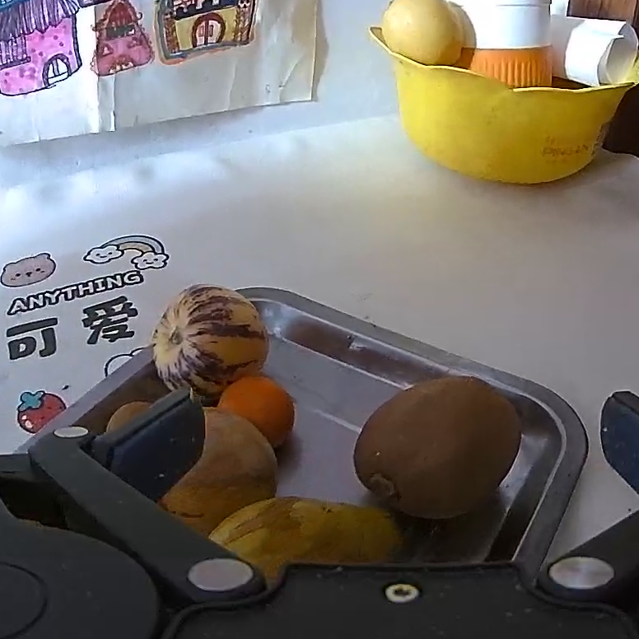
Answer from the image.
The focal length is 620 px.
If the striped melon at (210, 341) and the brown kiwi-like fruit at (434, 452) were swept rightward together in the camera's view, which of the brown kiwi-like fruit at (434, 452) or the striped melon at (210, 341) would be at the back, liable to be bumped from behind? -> the striped melon
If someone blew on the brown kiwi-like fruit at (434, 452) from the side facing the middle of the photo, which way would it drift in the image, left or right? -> right
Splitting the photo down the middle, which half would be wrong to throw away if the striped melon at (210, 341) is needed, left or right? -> left
